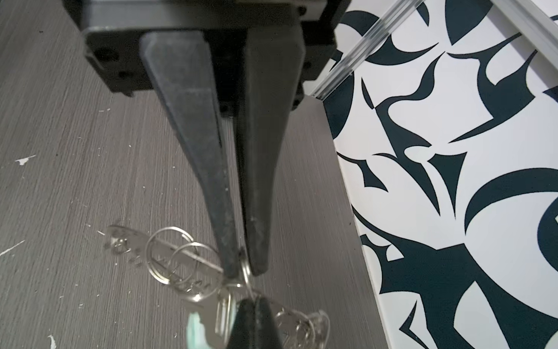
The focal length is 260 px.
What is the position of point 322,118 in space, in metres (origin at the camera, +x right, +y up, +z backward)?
(0.121, 0.151, -0.741)

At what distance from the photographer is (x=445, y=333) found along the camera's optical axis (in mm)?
479

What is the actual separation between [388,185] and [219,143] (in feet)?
1.930

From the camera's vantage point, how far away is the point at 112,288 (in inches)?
11.66

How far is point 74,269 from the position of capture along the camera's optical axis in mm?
282

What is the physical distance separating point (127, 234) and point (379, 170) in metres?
0.539

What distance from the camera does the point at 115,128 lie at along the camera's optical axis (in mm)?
378

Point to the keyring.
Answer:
[300,332]

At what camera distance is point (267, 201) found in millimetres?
90

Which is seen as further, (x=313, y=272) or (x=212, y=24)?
(x=313, y=272)

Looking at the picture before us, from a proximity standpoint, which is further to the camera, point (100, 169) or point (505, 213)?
point (505, 213)

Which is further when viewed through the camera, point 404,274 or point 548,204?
point 404,274

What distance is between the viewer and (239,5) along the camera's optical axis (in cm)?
8.3

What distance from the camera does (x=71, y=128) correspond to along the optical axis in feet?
1.119

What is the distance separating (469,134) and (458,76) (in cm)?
11.2

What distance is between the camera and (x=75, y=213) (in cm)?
30.4

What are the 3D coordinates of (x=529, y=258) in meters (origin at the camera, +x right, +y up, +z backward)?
(0.364, -0.114, -0.416)

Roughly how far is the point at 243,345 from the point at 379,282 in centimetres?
58.7
